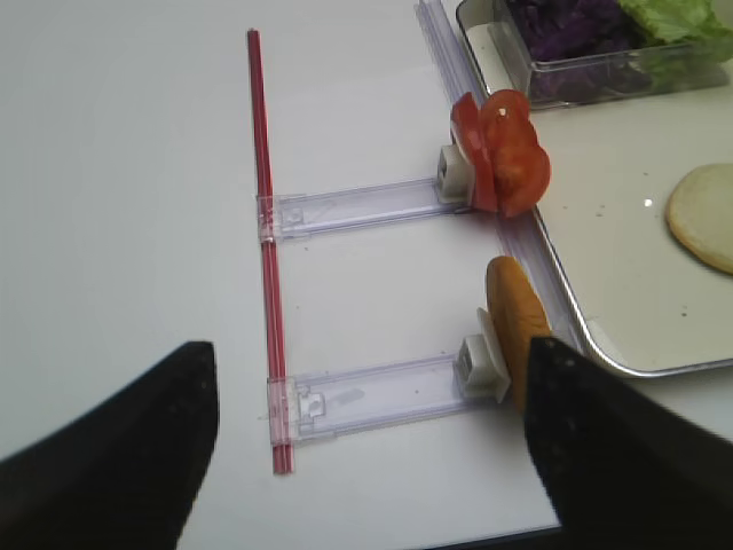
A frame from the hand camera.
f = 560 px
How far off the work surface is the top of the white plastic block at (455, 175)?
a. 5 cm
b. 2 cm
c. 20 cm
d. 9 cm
a
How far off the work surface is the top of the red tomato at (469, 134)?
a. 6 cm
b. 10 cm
a
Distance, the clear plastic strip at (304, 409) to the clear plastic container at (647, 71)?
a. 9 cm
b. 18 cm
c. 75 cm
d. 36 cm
d
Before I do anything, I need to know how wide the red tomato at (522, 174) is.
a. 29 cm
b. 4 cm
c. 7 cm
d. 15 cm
b
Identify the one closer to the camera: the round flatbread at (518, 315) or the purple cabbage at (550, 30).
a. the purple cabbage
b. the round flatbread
b
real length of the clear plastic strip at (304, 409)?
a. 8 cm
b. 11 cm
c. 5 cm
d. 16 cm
b
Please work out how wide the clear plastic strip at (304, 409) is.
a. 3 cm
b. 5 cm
a
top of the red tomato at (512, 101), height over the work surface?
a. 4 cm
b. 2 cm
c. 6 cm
c
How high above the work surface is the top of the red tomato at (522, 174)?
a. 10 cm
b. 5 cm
b
